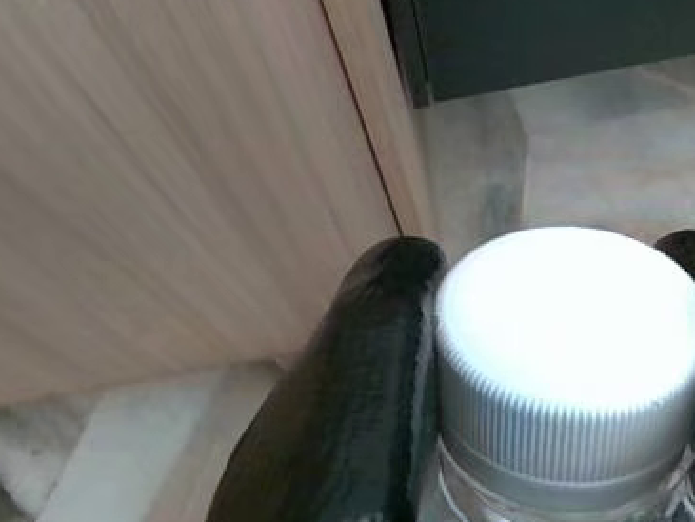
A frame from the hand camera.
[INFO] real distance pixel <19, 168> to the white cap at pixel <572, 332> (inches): 16
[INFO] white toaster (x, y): white toaster not visible
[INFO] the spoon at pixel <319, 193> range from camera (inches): not in this picture
